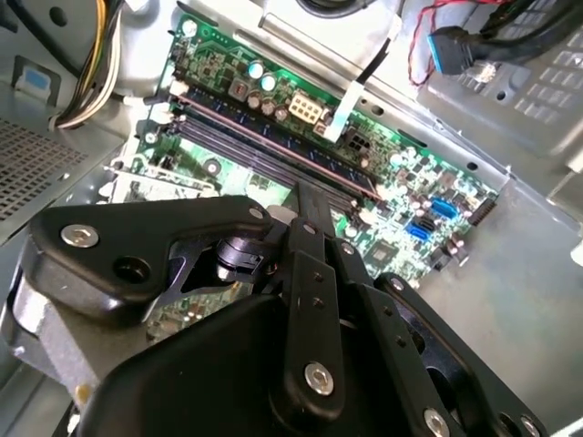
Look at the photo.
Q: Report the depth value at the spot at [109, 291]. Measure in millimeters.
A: 63 millimeters from the camera.
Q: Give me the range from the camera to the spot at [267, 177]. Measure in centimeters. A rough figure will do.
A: 25 centimeters, roughly.
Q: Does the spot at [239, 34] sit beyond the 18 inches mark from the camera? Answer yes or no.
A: No.
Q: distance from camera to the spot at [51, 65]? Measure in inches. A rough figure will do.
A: About 9 inches from the camera.
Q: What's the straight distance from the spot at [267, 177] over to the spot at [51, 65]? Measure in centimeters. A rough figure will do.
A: ~15 centimeters
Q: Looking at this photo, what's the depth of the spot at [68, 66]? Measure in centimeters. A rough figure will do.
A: Approximately 22 centimeters.
